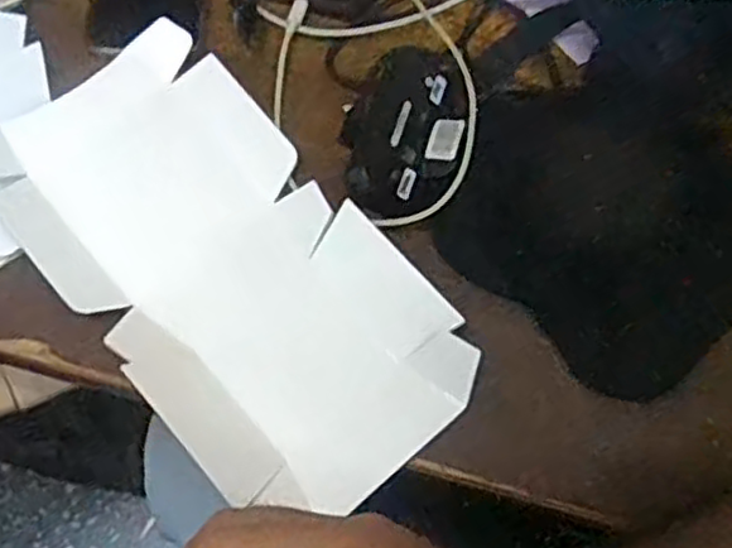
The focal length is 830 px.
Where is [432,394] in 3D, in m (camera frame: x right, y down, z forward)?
(0.040, 0.072, 0.497)

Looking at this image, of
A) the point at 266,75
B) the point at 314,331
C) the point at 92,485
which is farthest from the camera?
the point at 92,485

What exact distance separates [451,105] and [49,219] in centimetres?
26.3

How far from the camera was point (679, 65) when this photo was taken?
0.57 m

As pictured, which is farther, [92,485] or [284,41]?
[92,485]

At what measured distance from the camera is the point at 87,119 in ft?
1.79

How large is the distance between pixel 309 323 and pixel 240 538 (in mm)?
250

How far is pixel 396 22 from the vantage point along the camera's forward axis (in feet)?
1.89

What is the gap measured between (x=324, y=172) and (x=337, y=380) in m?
0.14

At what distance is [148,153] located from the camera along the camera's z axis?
0.55 meters

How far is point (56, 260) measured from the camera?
0.51m

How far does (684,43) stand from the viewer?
56.6 cm

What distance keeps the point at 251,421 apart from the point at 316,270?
9.9 centimetres

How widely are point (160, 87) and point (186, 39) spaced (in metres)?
0.04

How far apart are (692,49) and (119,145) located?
1.284 ft

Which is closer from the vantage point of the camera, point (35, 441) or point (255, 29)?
point (255, 29)

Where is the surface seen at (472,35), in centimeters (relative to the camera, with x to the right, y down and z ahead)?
(7.8, -17.3, 60.4)

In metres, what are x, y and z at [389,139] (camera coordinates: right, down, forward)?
(0.015, -0.085, 0.525)

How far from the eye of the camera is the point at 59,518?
1.22 meters

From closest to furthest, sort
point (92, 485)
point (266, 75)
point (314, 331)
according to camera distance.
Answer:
point (314, 331) → point (266, 75) → point (92, 485)

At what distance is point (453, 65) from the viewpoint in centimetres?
55.2

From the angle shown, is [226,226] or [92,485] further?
[92,485]

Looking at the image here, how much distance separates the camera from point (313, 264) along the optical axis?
52.2cm
